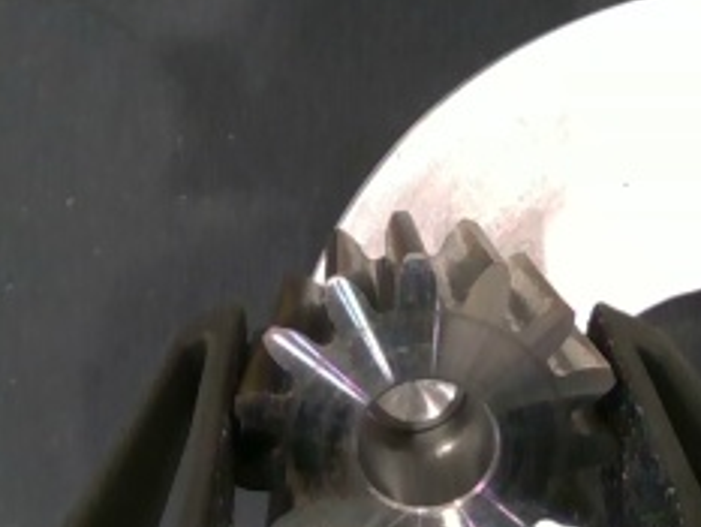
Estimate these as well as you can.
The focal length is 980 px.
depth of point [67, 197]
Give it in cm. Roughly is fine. 16 cm
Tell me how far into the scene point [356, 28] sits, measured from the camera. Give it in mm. 155 mm
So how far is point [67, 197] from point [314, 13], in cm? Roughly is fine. 5 cm
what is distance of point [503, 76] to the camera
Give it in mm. 148 mm
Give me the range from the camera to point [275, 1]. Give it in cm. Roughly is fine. 15 cm
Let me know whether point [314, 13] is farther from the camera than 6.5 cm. yes
